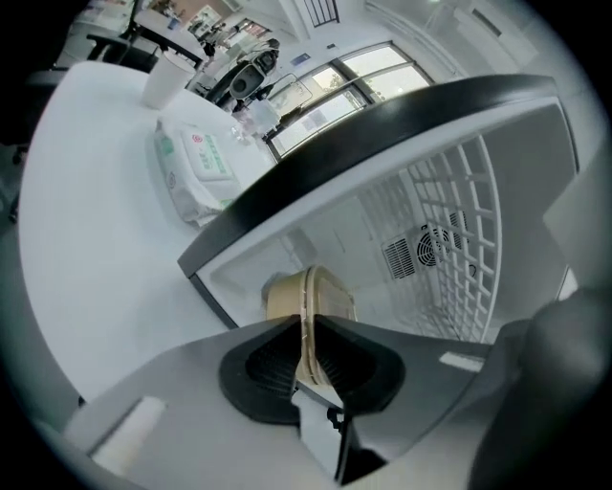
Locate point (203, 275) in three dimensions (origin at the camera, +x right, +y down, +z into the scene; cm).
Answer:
(-8.7, 2.5, 10.5)

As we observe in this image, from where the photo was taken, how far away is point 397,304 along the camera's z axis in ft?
1.011

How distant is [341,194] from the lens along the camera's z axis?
0.063 m

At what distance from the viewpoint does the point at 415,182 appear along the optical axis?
21.1 centimetres

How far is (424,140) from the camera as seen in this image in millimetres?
45

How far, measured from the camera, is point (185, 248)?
14.2cm

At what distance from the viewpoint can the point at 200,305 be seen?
0.134 m

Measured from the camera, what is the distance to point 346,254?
0.948ft

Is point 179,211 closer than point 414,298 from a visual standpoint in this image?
Yes

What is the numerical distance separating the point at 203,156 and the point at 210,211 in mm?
85

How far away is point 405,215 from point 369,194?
0.082m

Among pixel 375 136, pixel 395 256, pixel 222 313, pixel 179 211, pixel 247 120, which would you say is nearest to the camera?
pixel 375 136

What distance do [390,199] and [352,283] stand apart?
19.3 cm

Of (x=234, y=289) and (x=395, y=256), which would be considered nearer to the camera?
(x=234, y=289)

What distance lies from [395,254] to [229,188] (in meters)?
0.323

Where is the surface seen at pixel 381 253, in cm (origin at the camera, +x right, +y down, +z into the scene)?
(15.2, 1.5, 27.4)

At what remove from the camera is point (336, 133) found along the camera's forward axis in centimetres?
5.3
